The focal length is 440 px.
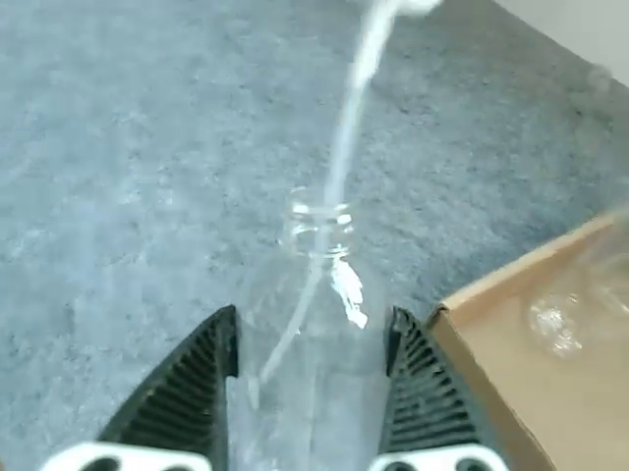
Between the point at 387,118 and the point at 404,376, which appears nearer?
the point at 404,376

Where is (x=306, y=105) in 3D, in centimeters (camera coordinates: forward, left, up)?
(33.2, 1.3, 9.8)

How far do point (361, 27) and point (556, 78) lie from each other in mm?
181

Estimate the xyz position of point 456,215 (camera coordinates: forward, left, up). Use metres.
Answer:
(0.285, -0.085, 0.013)

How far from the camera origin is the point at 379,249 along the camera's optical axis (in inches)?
10.29

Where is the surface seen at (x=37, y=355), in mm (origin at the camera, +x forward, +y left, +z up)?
(205, 132, -55)

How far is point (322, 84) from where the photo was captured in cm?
34.9

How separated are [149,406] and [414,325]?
6.6 cm

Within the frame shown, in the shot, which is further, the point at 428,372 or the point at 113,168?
the point at 113,168

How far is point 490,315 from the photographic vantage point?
0.787ft

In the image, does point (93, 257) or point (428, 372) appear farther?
point (93, 257)

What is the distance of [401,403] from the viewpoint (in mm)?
91

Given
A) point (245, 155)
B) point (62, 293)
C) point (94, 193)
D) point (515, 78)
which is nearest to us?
point (62, 293)

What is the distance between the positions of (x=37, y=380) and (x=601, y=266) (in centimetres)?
30.6

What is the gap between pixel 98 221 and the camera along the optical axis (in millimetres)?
251

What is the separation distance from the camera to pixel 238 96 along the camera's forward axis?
328 millimetres

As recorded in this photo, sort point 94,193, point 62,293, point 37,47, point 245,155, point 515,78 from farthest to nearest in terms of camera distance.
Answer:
point 515,78, point 37,47, point 245,155, point 94,193, point 62,293

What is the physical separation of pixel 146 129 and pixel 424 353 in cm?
26.0

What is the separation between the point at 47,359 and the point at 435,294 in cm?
19.6

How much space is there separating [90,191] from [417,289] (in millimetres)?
198

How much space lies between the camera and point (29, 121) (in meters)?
0.291

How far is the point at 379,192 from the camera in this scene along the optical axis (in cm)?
28.9

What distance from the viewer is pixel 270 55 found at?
0.363m
